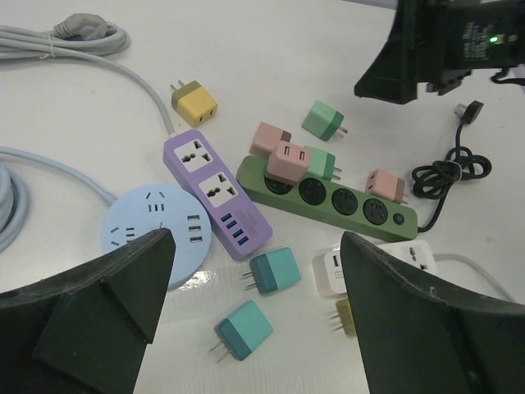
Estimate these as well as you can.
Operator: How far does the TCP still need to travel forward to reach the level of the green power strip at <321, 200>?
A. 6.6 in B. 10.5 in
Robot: A
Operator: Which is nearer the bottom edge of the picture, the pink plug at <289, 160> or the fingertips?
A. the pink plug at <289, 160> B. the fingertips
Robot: B
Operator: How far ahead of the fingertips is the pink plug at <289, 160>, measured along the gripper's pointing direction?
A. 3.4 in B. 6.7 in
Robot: B
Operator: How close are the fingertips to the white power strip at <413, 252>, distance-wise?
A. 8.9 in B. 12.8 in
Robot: B
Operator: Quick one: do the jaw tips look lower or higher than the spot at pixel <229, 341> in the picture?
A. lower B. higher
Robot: B
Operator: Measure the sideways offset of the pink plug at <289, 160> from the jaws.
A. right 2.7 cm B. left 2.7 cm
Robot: A
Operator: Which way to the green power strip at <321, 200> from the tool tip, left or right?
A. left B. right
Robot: B
